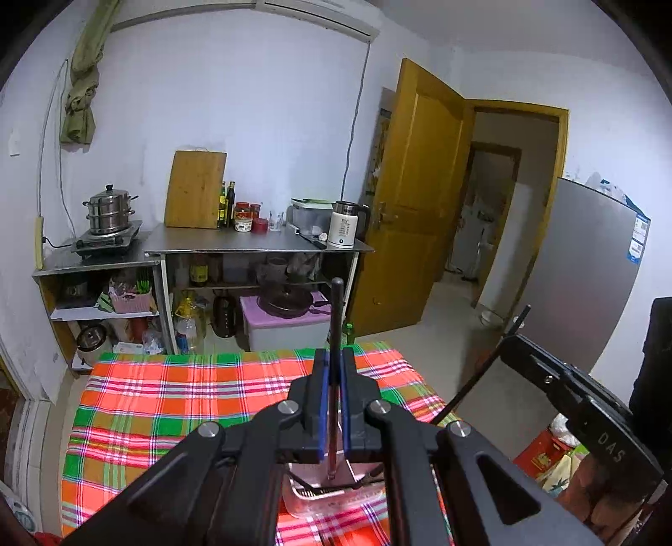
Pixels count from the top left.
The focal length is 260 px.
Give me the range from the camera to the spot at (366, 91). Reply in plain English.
4.6 ft, roughly.
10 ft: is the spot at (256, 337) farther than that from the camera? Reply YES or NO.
NO.
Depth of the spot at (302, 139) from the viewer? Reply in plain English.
I'd say 4.6 ft.
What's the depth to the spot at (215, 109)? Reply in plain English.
It's 3.6 ft away.
